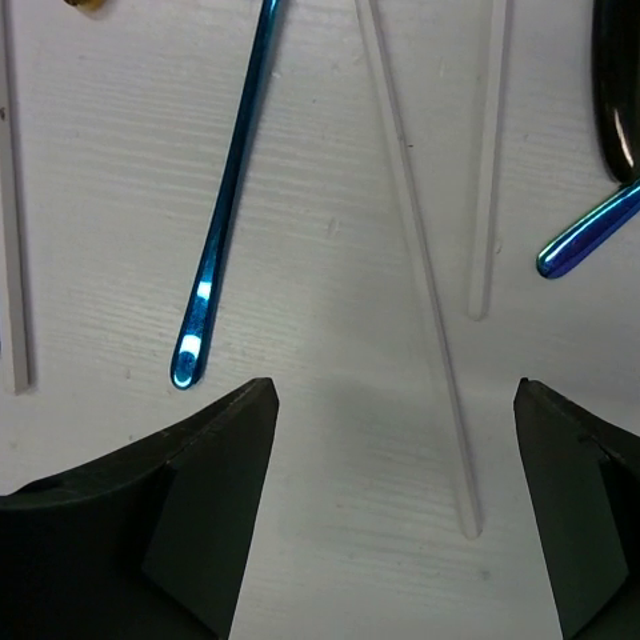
1. Measured only along the gripper's pointing direction, how far away from the fingertips is the thin pale translucent chopstick near (424,280)?
around 3.9 centimetres
2. how far is the thin pale translucent chopstick near (424,280) off the gripper centerline, left or right?
right: 1.0 centimetres
